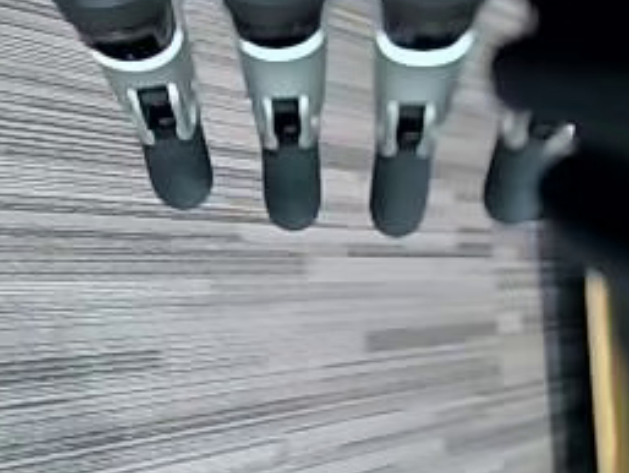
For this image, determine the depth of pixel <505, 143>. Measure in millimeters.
Roughly 131 millimeters
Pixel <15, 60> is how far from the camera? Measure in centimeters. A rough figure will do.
Roughly 72 centimeters
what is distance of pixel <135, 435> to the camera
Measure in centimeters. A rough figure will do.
Roughly 74 centimeters
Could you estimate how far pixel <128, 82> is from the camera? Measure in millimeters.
Roughly 147 millimeters
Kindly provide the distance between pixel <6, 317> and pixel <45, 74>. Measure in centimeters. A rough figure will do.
Roughly 22 centimeters
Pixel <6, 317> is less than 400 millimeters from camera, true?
No
